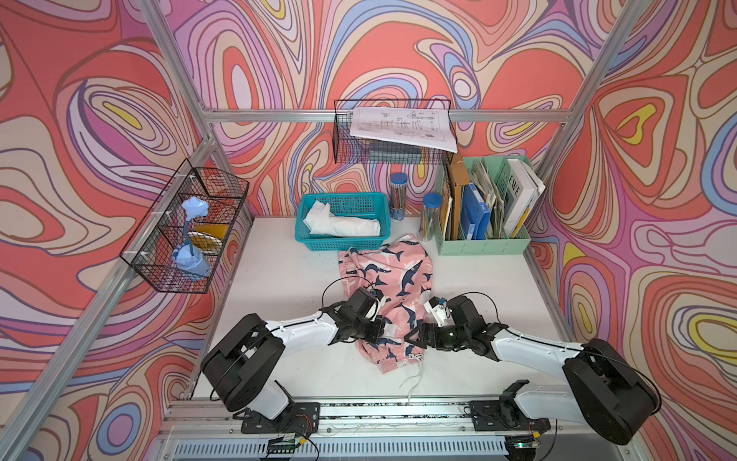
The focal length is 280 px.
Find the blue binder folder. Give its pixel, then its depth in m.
(476, 211), 0.970 m
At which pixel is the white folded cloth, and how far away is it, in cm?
(319, 220), 111.7 cm
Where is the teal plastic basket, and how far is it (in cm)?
(326, 221), 112.1 cm
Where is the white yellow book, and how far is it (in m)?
(525, 187), 0.944 m
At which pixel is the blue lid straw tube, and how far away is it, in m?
(432, 203), 0.980 m
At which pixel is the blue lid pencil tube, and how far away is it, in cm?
(397, 192), 110.9 cm
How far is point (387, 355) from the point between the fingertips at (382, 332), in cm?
8.0
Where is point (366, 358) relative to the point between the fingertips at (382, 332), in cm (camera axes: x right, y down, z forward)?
-5.1, 6.2, -4.0
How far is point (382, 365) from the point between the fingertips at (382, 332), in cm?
9.4
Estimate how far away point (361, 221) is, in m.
1.096
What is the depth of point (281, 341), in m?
0.481
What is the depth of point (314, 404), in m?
0.762
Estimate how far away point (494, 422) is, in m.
0.735
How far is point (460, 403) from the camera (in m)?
0.781
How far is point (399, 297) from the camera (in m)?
0.973
